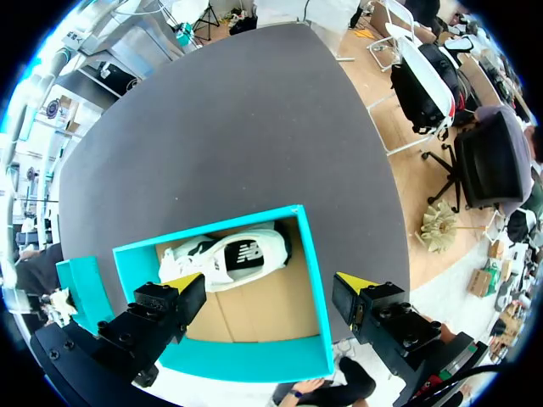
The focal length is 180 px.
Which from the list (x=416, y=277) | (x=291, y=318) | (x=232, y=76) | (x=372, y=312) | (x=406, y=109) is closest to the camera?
(x=372, y=312)

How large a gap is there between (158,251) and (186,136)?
0.987 ft

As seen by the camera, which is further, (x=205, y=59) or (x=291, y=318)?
(x=205, y=59)

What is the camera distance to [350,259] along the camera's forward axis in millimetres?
334

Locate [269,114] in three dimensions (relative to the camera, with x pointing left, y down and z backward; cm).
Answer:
(0.1, -21.4, -37.1)

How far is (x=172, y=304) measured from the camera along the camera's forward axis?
0.063 meters

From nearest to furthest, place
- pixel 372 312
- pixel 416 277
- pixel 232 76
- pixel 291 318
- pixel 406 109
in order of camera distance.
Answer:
pixel 372 312
pixel 291 318
pixel 232 76
pixel 406 109
pixel 416 277

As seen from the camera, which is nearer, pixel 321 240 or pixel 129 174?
pixel 321 240

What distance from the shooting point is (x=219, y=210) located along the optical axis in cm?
37.3

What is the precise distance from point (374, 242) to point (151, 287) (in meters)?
0.385

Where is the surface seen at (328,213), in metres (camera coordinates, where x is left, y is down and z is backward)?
(-0.117, 0.011, -0.345)

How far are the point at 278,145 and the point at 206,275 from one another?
0.950 ft

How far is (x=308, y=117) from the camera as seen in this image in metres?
0.360

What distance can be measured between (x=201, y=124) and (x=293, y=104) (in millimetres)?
229

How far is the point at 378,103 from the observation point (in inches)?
40.63

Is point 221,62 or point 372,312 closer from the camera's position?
point 372,312

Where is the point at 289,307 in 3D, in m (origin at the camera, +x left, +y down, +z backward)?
(-0.042, 0.212, -0.338)

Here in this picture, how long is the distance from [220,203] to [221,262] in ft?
0.506

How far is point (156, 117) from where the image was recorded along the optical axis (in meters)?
0.417

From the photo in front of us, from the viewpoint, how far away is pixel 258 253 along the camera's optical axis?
0.311m

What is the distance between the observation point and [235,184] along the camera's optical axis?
1.218ft

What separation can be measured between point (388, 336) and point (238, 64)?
0.597m

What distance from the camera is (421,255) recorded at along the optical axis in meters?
0.942
